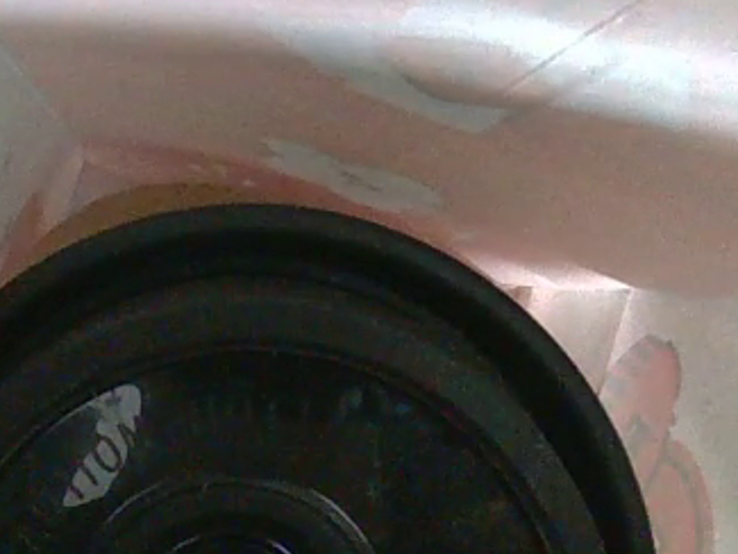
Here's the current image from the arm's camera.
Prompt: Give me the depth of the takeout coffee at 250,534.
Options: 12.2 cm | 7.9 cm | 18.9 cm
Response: 7.9 cm

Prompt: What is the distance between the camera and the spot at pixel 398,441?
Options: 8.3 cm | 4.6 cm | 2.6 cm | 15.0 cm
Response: 8.3 cm

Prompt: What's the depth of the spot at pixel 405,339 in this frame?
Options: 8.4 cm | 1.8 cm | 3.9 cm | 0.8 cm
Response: 8.4 cm

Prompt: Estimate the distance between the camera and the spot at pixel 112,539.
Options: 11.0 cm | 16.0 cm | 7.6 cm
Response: 7.6 cm

